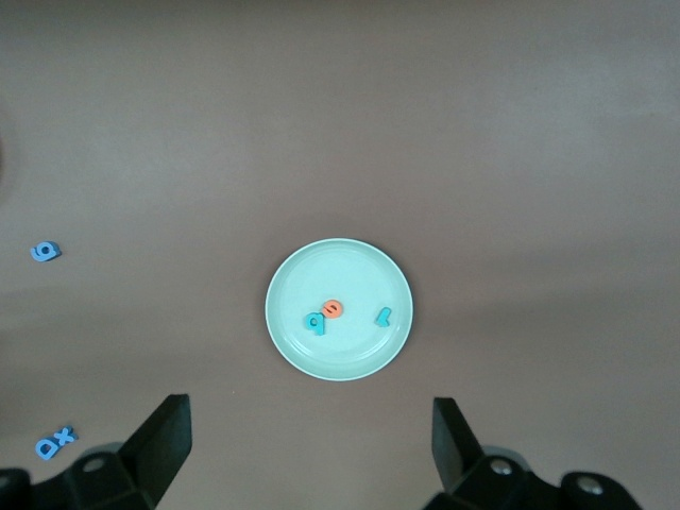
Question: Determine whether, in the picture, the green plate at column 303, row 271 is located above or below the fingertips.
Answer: above

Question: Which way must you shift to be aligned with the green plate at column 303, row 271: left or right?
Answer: left

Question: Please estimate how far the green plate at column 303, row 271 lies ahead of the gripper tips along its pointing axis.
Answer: approximately 40.4 centimeters

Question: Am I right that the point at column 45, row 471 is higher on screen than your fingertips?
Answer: no

